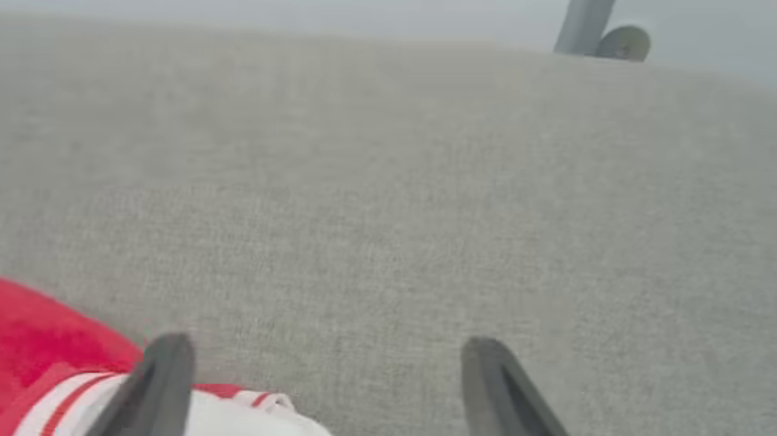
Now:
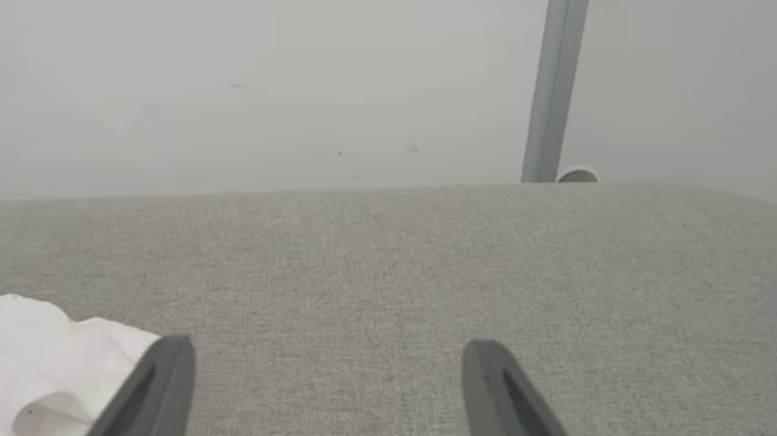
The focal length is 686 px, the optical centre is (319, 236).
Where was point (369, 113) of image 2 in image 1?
out of view
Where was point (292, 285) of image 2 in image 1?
[245, 176]
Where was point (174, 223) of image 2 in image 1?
[126, 72]
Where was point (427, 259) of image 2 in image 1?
[407, 157]
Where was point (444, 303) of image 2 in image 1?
[413, 220]
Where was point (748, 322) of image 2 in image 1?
[756, 285]
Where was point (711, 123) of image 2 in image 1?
out of view
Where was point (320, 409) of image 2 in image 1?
[244, 344]
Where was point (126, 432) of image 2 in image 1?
on the gripper
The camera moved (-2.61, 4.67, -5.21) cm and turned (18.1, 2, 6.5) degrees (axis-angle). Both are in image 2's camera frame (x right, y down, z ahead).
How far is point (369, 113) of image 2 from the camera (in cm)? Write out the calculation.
In image 1: out of view, so can't triangulate
Depth ~ 57.9 cm
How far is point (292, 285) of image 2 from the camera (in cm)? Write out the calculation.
In image 1: (245, 176)
Lens distortion: small
Corrected for the turn = (245, 176) rotated by (-18.1, -2, -6.5) degrees = (224, 406)
Shift in y = 406 - 285 = 121 px
Pixels from centre = 406 - 236 = 170 px
Depth = (focal length * move down - pixels from centre * move ahead) / shift = (686 * 4.67 - 170 * (-5.21)) / 121 = (3203.62 - (-885.7)) / 121 = 4089.32 / 121 = 33.8 cm
